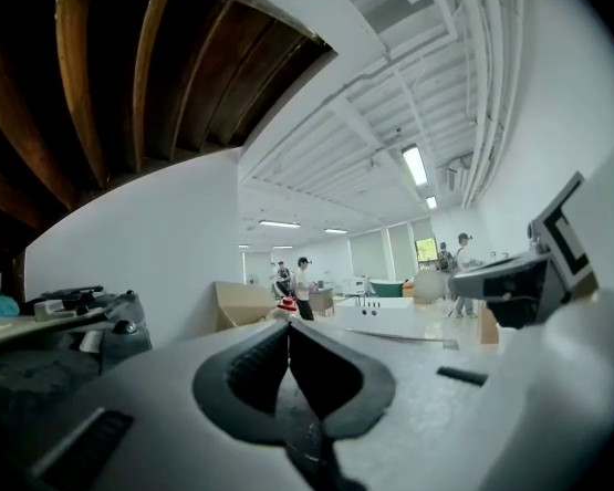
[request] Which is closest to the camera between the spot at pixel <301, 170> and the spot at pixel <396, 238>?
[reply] Going with the spot at pixel <301, 170>.
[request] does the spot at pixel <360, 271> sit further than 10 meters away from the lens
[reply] Nope.
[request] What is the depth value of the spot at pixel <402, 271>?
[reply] Depth: 4.93 meters.
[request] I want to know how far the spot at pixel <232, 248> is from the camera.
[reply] Close to 1.43 meters.
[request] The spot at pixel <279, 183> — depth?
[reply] It's roughly 2.61 meters from the lens.
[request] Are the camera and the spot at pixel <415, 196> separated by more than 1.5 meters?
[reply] Yep.
